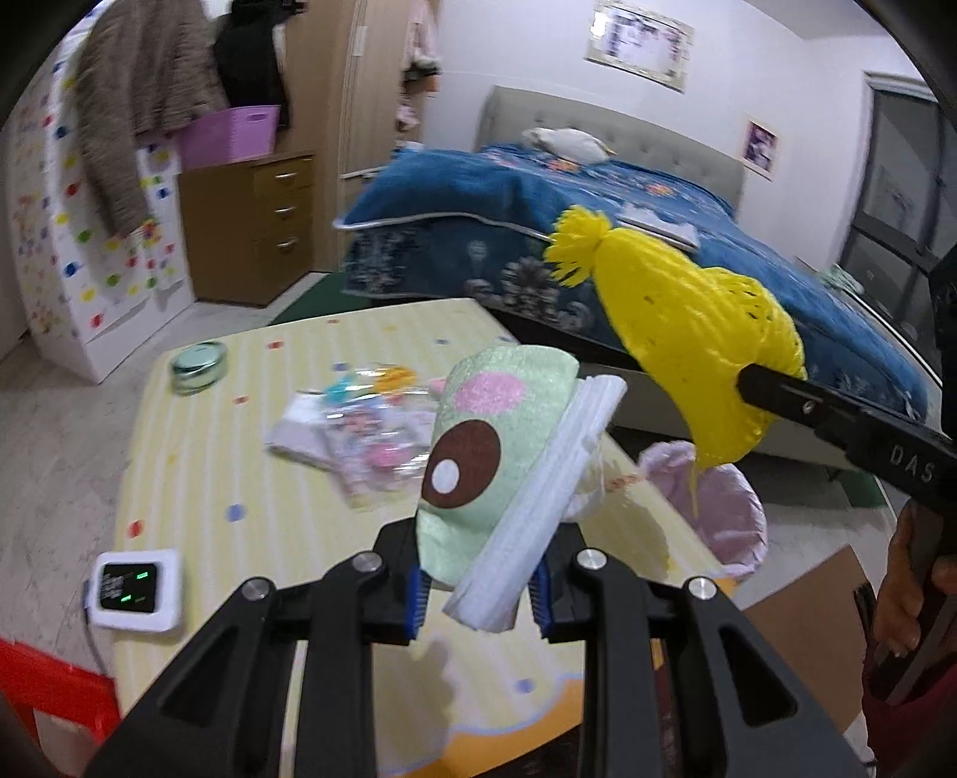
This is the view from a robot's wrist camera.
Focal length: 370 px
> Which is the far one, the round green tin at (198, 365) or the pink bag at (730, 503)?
pink bag
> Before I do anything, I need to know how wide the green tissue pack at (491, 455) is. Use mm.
46
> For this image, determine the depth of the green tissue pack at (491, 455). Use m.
0.094
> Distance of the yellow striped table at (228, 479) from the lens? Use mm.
237
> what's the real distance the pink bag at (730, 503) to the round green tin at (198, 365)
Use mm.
812
